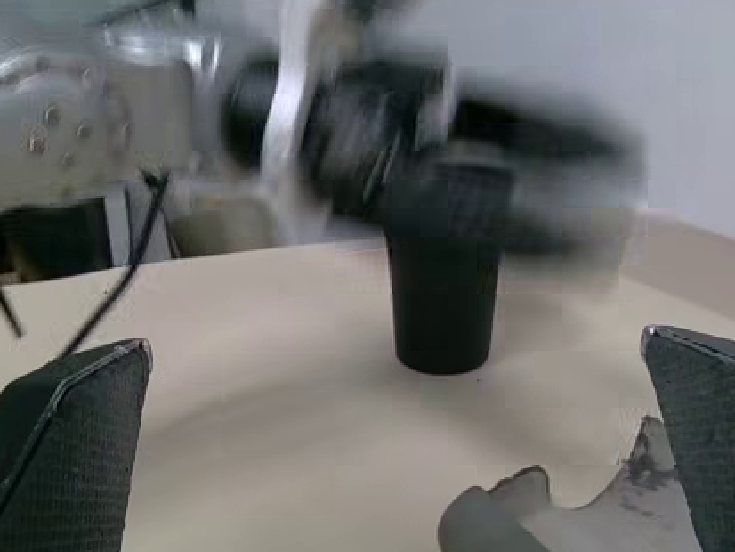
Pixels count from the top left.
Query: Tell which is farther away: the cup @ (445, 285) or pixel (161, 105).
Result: cup @ (445, 285)
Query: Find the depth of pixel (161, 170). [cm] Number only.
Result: 27.6
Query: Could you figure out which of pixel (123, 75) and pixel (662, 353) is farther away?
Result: pixel (123, 75)
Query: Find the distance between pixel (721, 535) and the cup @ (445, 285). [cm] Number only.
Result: 32.2
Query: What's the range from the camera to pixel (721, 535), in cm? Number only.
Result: 8.2
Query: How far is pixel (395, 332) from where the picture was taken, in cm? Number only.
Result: 43.6
